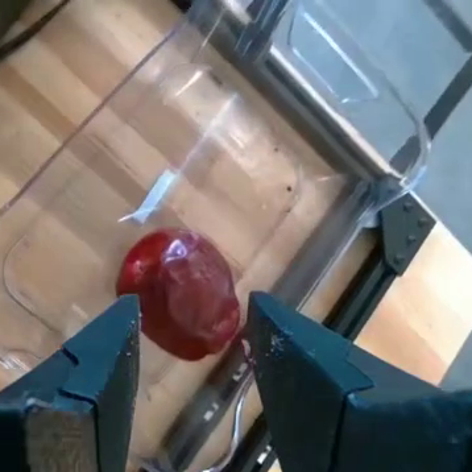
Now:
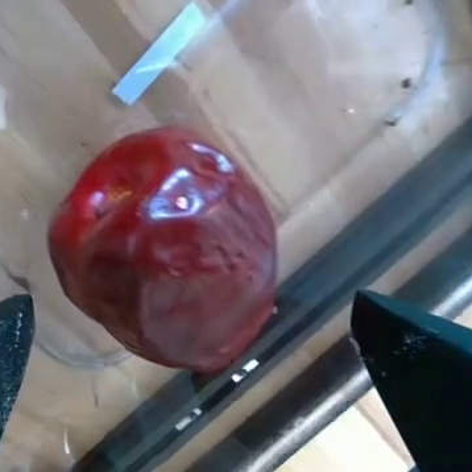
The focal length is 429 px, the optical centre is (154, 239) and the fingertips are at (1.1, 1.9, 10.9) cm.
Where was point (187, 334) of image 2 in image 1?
[193, 315]
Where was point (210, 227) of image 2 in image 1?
[193, 260]
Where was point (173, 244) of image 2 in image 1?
[178, 270]
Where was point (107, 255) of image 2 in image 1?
[149, 283]
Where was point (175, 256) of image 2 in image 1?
[180, 275]
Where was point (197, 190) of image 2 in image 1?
[184, 246]
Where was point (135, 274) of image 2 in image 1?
[164, 286]
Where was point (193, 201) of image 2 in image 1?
[183, 251]
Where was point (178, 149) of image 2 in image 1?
[173, 232]
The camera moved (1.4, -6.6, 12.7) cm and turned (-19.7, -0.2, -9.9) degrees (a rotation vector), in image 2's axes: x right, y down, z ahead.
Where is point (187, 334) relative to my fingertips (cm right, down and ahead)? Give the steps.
Same point in image 1: (193, 315)
Lens distortion: small
With the camera's turn undone = (193, 315) rotated by (19.7, 0.2, 9.9) degrees = (194, 173)
Disparity in y = 173 - 334 = -161 px
Pixels from centre = 173 - 239 = -66 px
Depth = (focal length * move down - pixels from centre * move ahead) / disparity = (429 * (-6.6) - (-66) * 12.7) / (-161) = (-2831.4 - (-838.2)) / (-161) = -1993.2 / (-161) = 12.4 cm
Right of the camera = (x - centre x) * depth / focal length = (187 - 154) * 12.4 / 429 = 1.0 cm
Down from the camera = (y - centre y) * depth / focal length = (334 - 239) * 12.4 / 429 = 2.7 cm
From the fingertips = (right, down, depth) - fingertips = (1.0, 2.7, 12.4) - (1.1, 1.9, 10.9) = (-0.1, 0.8, 1.5) cm
Between the fingers? maybe
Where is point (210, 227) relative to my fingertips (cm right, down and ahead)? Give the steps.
Same point in image 1: (193, 260)
Lens distortion: small
With the camera's turn undone = (193, 260) rotated by (19.7, 0.2, 9.9) degrees = (205, 116)
Disparity in y = 116 - 227 = -111 px
Pixels from centre = 116 - 239 = -123 px
Depth = (focal length * move down - pixels from centre * move ahead) / disparity = (429 * (-6.6) - (-123) * 12.7) / (-111) = (-2831.4 - (-1562.1)) / (-111) = -1269.3 / (-111) = 11.4 cm
Right of the camera = (x - centre x) * depth / focal length = (210 - 154) * 11.4 / 429 = 1.5 cm
Down from the camera = (y - centre y) * depth / focal length = (227 - 239) * 11.4 / 429 = -0.3 cm
From the fingertips = (right, down, depth) - fingertips = (1.5, -0.3, 11.4) - (1.1, 1.9, 10.9) = (0.4, -2.2, 0.5) cm
Between the fingers? no
